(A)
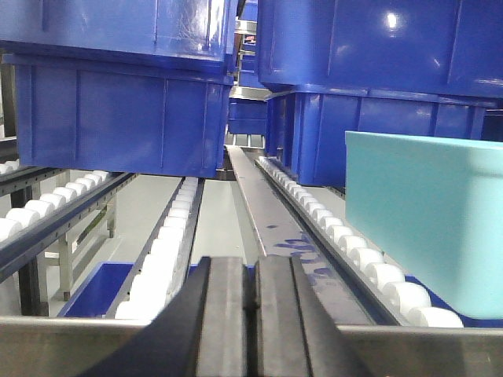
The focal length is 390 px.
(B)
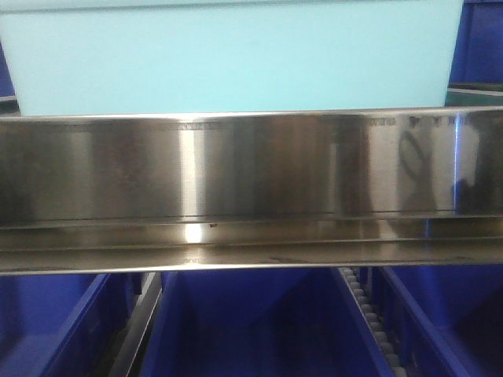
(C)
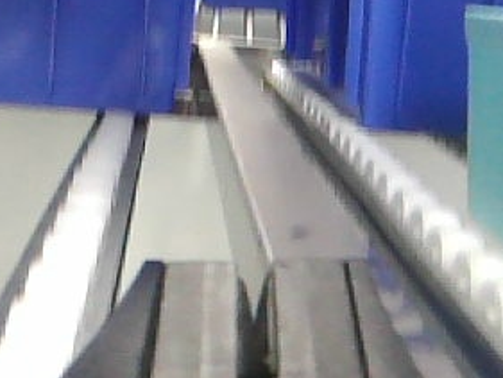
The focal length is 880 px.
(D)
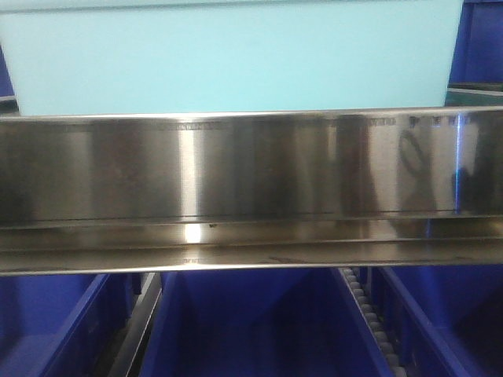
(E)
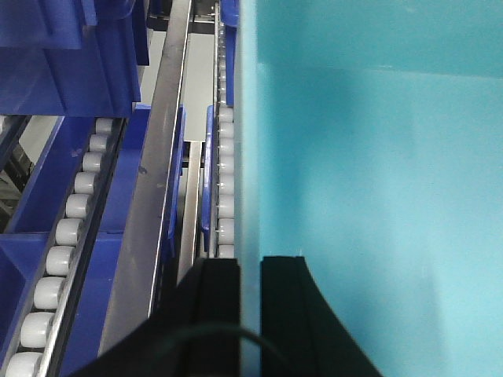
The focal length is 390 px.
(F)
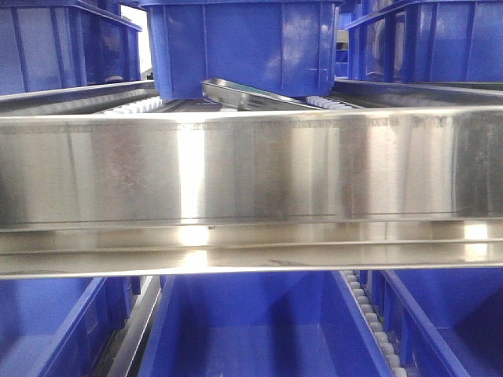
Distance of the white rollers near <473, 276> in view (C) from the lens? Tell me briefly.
Depth: 386 millimetres.

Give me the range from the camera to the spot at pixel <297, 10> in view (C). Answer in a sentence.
It's roughly 926 millimetres from the lens.

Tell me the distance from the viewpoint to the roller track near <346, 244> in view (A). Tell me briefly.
Roughly 373 millimetres from the viewpoint.

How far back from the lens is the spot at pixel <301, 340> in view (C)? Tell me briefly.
Approximately 95 millimetres.

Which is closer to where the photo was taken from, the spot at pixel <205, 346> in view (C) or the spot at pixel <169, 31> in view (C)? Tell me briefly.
Closer: the spot at pixel <205, 346> in view (C)

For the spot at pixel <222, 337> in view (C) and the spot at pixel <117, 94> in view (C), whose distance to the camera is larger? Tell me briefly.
The spot at pixel <117, 94> in view (C).

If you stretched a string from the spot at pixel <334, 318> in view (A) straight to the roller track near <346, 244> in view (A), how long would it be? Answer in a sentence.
It's about 142 millimetres.

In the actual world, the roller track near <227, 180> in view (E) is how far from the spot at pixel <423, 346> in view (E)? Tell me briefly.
Straight line: 326 millimetres.

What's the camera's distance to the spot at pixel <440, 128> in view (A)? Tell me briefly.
656 millimetres.

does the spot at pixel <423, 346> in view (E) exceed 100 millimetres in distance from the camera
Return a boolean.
true

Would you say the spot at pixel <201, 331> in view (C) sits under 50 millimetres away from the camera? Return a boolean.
false

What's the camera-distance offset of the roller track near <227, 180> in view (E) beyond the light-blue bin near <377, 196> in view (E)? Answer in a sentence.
Depth difference is 289 millimetres.

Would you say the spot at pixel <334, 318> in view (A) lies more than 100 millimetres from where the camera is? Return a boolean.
true

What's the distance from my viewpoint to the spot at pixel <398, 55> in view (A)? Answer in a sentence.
It's roughly 666 millimetres from the lens.

